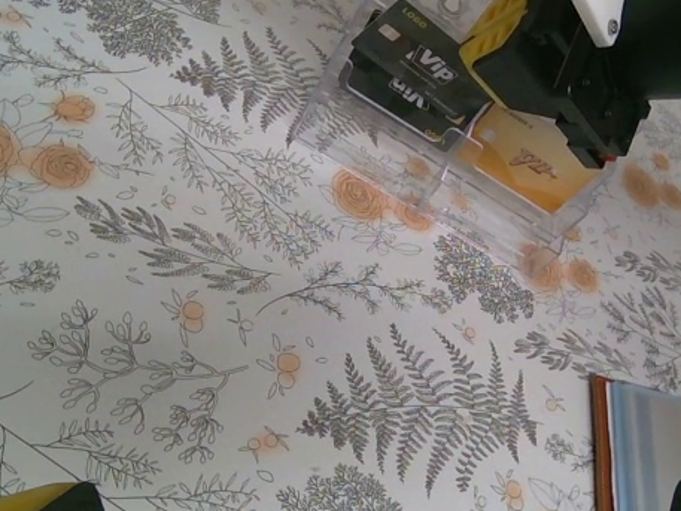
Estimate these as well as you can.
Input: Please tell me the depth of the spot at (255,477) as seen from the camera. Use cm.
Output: Approximately 28.4 centimeters
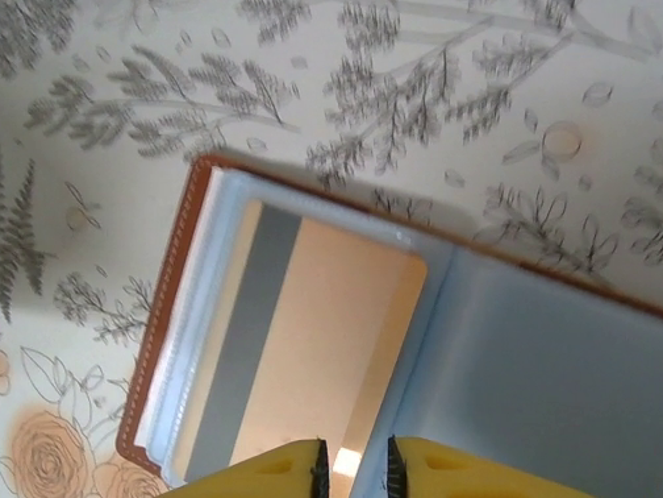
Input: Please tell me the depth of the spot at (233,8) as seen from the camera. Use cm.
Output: Approximately 16.3 centimeters
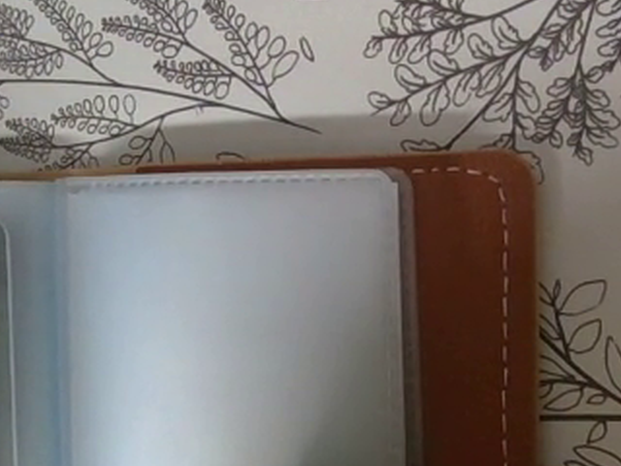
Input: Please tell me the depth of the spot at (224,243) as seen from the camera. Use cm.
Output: Approximately 10.1 centimeters
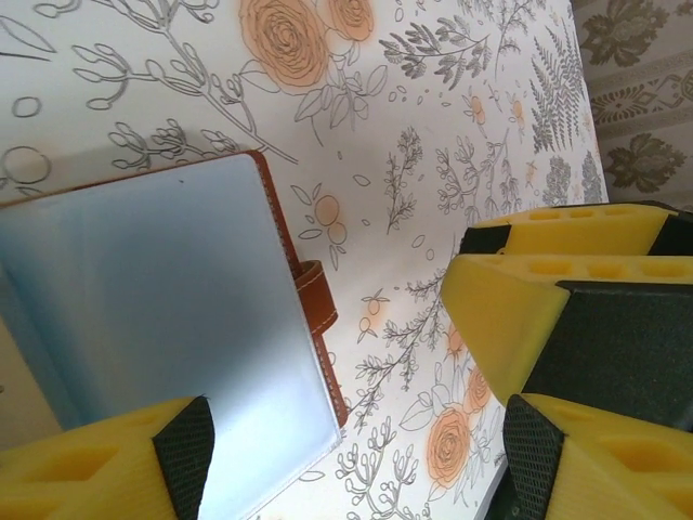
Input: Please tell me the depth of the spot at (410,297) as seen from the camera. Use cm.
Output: Approximately 19.9 centimeters
